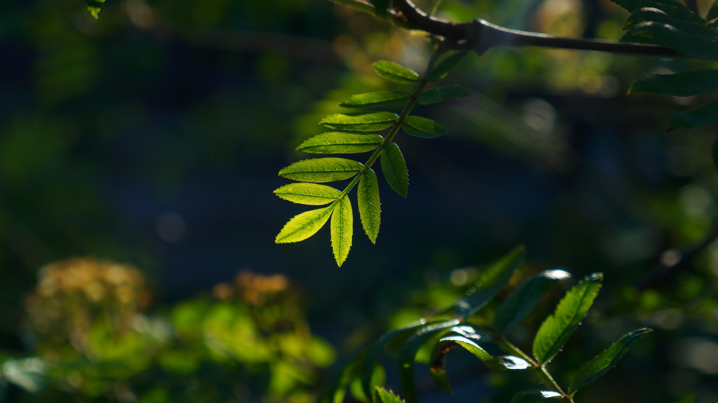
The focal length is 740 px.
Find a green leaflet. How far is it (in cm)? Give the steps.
Location: (566, 318)
Opposite edges: (536, 360), (599, 273)
Size in pixels = √((599 - 536)² + (360 - 273)²) = 107 px
Physical size ≈ 4.5 cm
Depth = focal length × physical size / size in pixels = 740 × 4.5 / 107 = 31.1 cm
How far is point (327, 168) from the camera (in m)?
0.307
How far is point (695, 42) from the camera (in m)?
0.270
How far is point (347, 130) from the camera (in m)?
0.302
